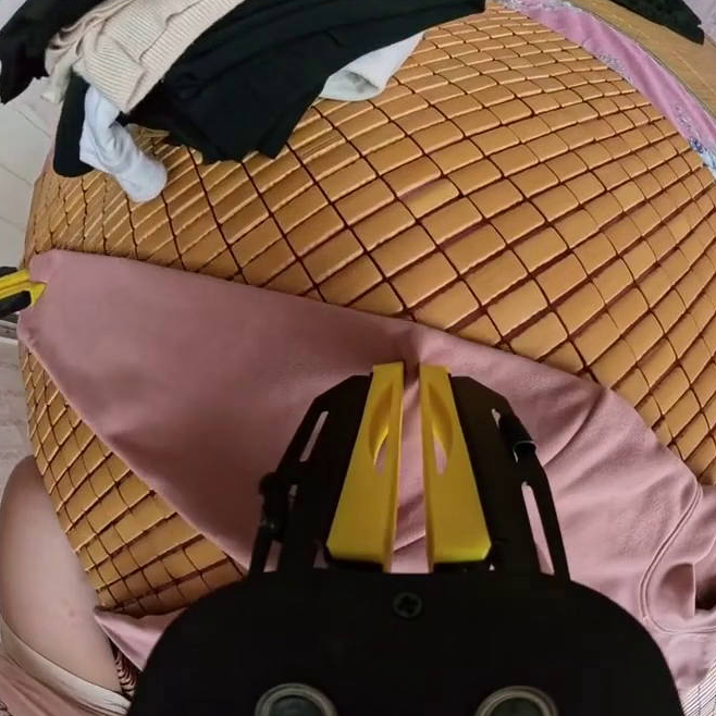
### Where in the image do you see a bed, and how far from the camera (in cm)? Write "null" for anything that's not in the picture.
(581, 201), 16.1 centimetres

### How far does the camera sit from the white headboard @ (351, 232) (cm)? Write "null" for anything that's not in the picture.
null

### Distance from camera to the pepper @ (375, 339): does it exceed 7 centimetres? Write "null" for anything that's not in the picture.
null

